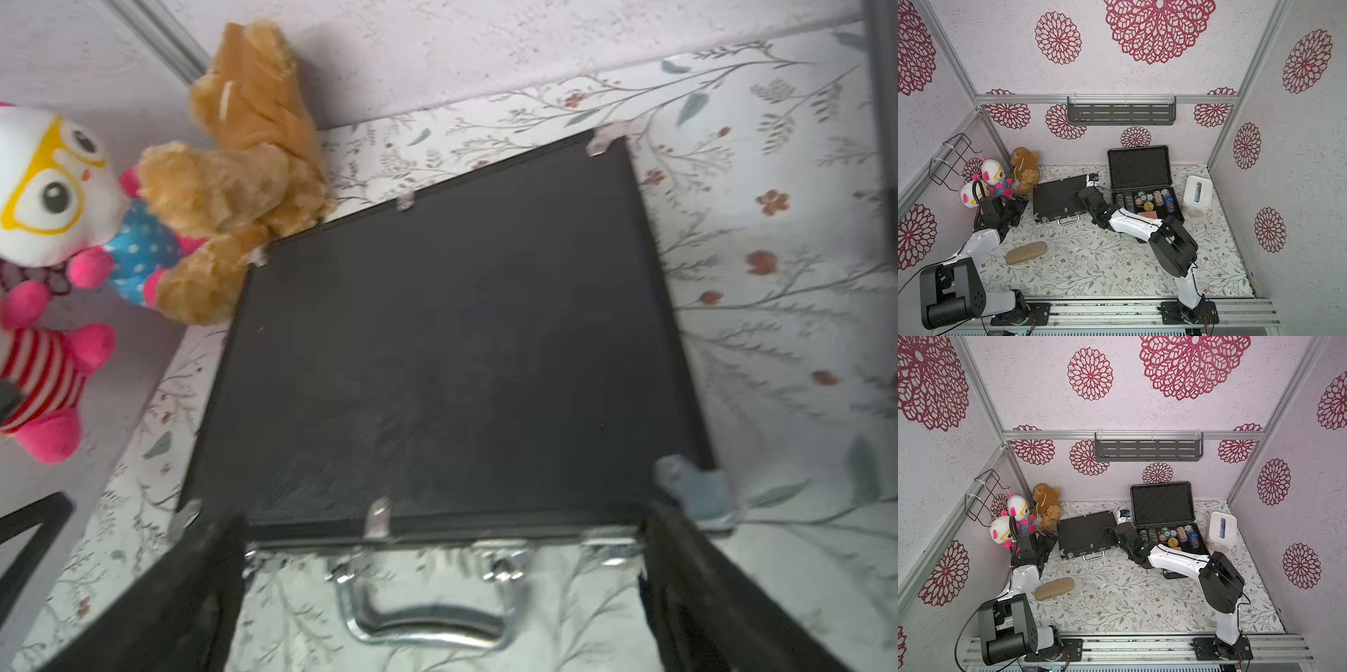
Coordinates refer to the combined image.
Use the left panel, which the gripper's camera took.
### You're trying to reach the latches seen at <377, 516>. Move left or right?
left

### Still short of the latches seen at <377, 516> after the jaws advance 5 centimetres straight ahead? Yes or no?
Yes

